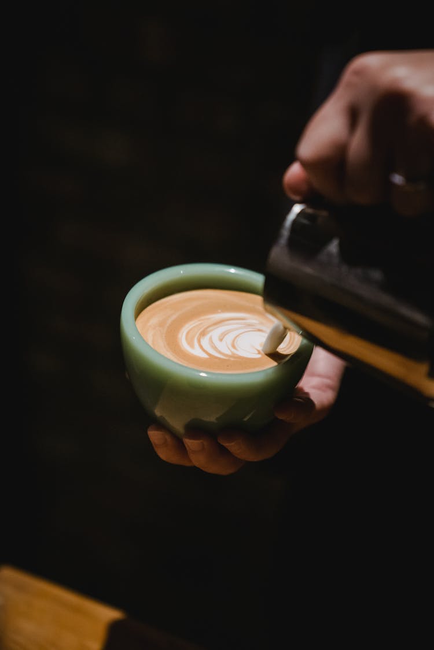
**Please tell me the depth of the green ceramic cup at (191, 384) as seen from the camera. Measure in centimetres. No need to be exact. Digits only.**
42

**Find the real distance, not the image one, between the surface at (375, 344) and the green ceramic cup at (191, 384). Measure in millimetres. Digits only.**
92

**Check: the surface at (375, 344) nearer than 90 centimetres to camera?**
Yes

